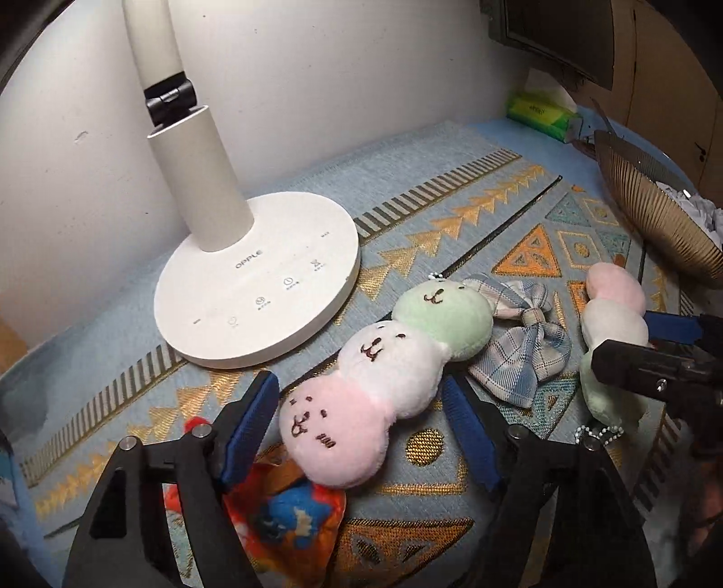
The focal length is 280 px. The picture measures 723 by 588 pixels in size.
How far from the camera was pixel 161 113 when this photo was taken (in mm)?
101

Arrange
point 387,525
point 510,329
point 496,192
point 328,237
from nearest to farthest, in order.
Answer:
point 387,525 → point 510,329 → point 328,237 → point 496,192

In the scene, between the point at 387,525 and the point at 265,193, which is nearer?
the point at 387,525

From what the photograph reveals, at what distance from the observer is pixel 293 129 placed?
0.219 metres

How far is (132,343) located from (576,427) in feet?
0.944

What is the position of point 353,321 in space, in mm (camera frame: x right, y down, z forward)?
(-3, 10, 151)

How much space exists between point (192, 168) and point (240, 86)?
104 millimetres

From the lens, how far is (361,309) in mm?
155

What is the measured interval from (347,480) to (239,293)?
11.6cm

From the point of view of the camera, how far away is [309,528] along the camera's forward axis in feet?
0.253

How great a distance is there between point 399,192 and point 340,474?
8.43 inches

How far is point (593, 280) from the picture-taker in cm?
12.6

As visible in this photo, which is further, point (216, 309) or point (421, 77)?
point (421, 77)

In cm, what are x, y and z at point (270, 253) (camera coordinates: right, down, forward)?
(-5.6, -3.1, 16.8)

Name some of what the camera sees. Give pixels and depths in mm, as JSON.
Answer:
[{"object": "green tissue pack", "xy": [542, 113], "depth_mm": 318}, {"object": "plaid bow", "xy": [520, 348], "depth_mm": 115}, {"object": "red snack packet", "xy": [280, 516], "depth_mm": 77}]

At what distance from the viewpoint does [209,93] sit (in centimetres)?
15.2

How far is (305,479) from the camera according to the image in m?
0.091

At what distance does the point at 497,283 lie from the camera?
0.144m
